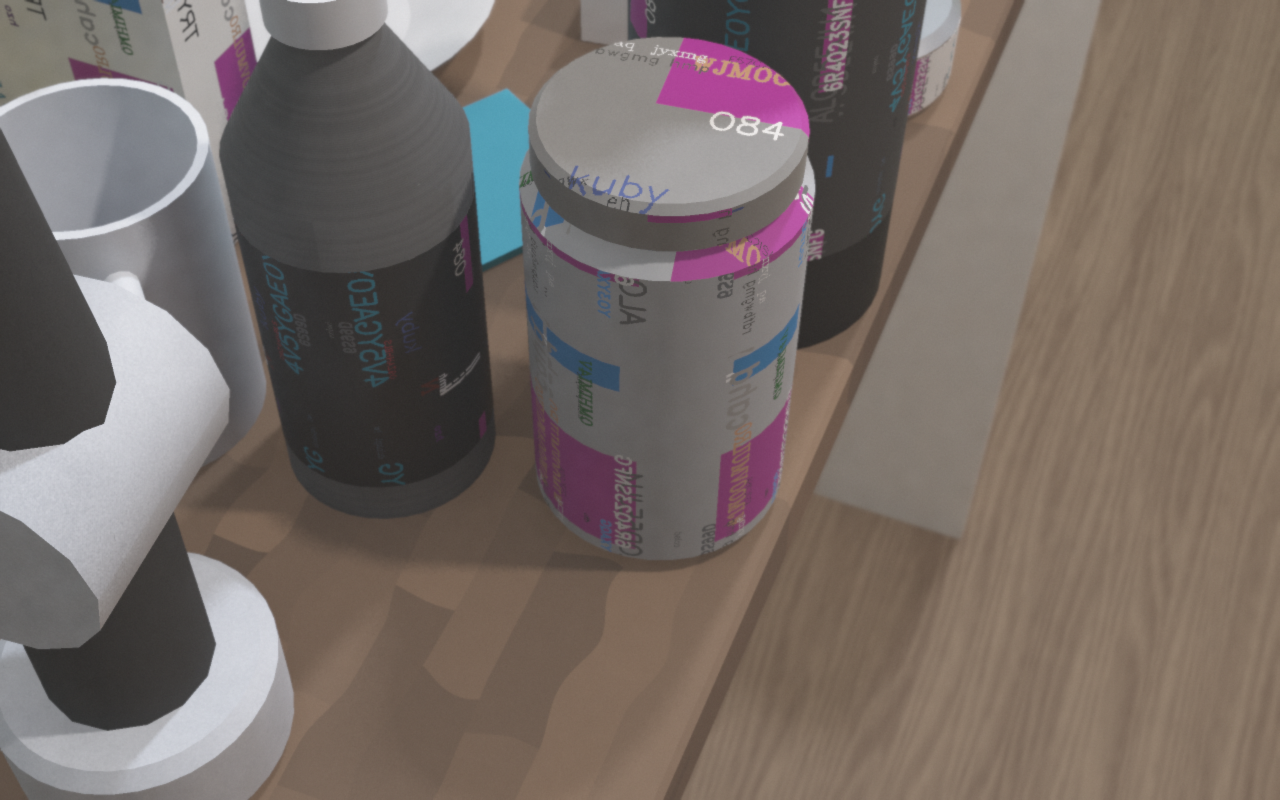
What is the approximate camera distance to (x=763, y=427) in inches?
17.55

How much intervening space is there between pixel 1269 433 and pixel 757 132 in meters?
1.360

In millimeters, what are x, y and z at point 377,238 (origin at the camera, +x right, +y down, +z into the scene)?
(-65, -40, 406)

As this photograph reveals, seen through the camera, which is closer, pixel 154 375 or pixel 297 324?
pixel 154 375

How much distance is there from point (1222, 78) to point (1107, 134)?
0.645 feet

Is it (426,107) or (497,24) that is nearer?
(426,107)

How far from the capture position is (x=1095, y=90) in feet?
6.500

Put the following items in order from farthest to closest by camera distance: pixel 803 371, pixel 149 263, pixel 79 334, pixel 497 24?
pixel 497 24, pixel 803 371, pixel 149 263, pixel 79 334

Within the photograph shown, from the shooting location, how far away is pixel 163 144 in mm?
478

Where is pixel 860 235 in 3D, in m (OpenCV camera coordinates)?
(0.069, -0.052, 0.511)

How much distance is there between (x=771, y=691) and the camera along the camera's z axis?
1409 millimetres

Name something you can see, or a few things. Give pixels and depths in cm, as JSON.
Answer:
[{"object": "bottle", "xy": [362, 260], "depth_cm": 41.0}]

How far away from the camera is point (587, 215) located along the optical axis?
0.384 metres

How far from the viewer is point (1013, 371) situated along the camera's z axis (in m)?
1.666

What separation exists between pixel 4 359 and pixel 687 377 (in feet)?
0.553

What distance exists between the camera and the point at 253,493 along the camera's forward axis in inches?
19.41

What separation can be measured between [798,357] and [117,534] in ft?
0.845

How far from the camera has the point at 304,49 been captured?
38.5cm
